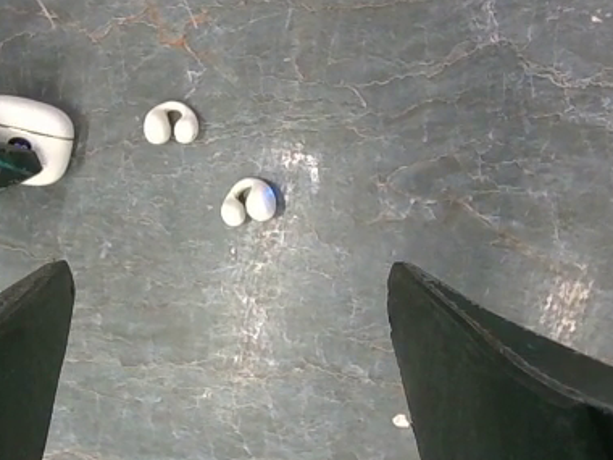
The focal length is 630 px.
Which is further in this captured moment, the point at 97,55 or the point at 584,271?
the point at 97,55

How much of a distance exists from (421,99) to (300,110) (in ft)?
0.185

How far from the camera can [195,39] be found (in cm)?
31.4

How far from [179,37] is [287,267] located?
130 millimetres

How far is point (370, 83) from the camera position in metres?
0.293

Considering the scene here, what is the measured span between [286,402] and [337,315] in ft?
0.170

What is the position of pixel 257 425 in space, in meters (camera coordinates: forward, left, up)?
(0.322, 0.025, -0.098)

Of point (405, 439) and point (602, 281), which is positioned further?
point (405, 439)

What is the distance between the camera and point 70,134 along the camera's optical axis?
324 millimetres

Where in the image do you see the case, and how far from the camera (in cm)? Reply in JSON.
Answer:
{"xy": [25, 131], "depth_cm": 31.8}

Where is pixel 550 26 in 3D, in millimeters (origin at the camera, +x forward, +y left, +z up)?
(271, -102, 86)

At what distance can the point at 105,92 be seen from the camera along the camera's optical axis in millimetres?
331

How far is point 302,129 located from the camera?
0.303 meters

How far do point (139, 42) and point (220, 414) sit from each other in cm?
19.9

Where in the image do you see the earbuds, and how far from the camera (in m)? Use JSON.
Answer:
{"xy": [171, 123], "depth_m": 0.319}

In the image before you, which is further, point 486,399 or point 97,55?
point 97,55

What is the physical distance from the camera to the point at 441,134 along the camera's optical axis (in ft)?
0.941

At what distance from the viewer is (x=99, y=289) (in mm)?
341

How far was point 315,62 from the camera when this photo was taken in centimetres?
29.9
